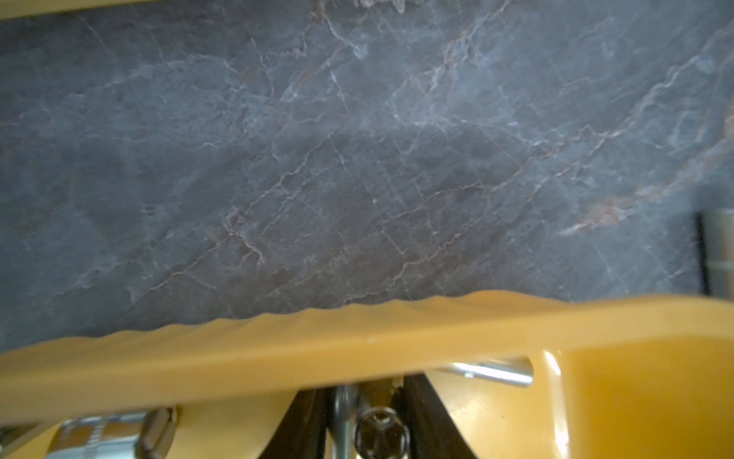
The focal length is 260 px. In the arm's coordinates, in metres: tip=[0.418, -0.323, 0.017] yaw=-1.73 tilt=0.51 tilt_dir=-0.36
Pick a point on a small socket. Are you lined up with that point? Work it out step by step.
Small socket: pixel (380, 434)
Going straight down, the gripper lands at: (364, 377)
Offset right in the image: about 0.003 m
Offset up in the image: about -0.004 m
Image right, in the arm's axes = (cos(yaw), sin(yaw)) = (cos(-1.73), sin(-1.73)) = (-0.159, -0.987)
Image up, in the arm's axes = (-sin(yaw), cos(yaw)) = (0.987, -0.159)
Move = offset right * image right + offset up * image up = 0.003 * (-0.159, -0.987) + (-0.004) * (0.987, -0.159) = (-0.004, -0.002) m
Target = tip + move = (0.418, -0.323) + (-0.004, -0.002) = (0.414, -0.325) m
Length of the move = sqrt((-0.004)^2 + (-0.002)^2) = 0.004 m
Lined up (within 0.02 m)? 0.004 < 0.02, so yes
